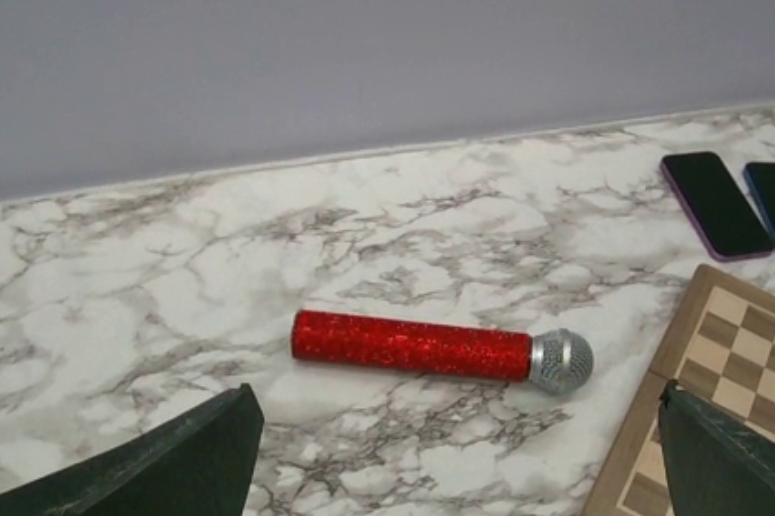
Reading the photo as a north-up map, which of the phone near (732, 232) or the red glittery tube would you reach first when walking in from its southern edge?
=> the red glittery tube
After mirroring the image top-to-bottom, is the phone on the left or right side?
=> right
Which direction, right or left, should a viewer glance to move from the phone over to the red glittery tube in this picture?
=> left
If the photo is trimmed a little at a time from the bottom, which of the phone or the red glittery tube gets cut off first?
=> the red glittery tube
